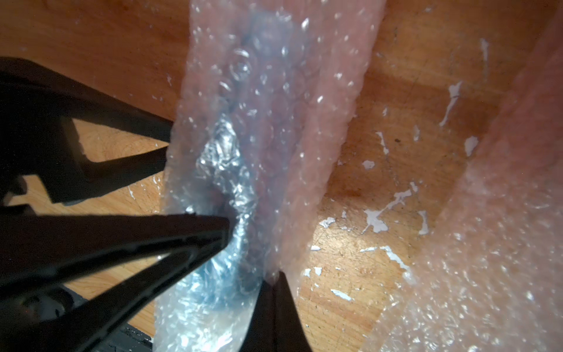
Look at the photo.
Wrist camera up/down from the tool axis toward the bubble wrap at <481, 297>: down
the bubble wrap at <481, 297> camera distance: 5 inches
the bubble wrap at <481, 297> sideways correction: 5 inches to the right
